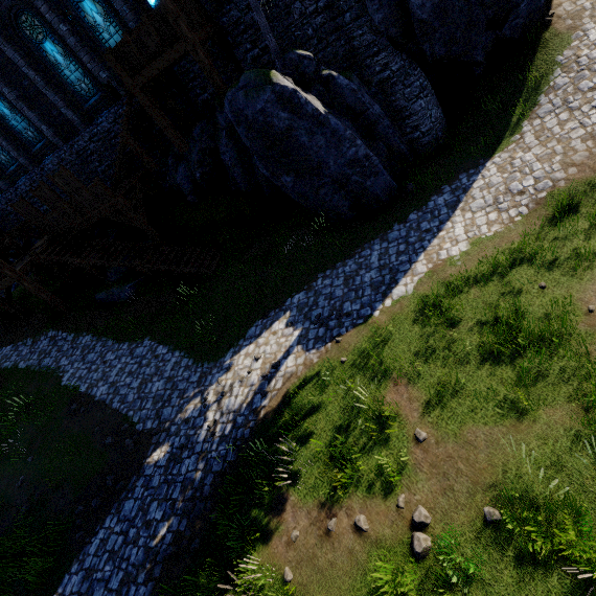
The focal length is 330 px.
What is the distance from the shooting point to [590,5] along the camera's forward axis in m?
10.8

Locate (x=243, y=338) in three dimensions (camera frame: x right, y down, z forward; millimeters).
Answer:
(-1970, 1448, 12388)

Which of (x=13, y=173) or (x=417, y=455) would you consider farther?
(x=13, y=173)

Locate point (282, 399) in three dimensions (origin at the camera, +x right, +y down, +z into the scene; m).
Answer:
(-0.40, 2.85, 9.52)

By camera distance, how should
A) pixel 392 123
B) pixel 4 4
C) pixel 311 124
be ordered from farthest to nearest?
pixel 4 4, pixel 392 123, pixel 311 124

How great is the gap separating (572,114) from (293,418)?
12222mm

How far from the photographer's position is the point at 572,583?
15.2 ft

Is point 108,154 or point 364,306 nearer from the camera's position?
point 364,306

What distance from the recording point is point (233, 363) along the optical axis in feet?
38.5

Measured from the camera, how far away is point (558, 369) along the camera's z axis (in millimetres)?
6330

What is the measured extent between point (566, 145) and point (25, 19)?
21697 mm

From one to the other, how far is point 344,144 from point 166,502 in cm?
1214

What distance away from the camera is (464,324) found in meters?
8.00

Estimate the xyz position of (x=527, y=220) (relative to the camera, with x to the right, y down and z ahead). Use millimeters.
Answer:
(6405, -2179, 8964)

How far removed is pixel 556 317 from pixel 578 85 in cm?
850

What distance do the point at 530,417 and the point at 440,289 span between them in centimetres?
389

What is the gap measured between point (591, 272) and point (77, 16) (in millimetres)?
20681

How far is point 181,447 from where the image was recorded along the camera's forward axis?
10373 mm

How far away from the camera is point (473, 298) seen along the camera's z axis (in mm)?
8336

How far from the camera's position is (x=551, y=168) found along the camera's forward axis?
920 cm

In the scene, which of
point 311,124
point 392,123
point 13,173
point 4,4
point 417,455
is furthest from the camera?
point 13,173

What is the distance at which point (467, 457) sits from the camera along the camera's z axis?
6.24 m

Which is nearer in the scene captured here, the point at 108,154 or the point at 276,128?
the point at 276,128
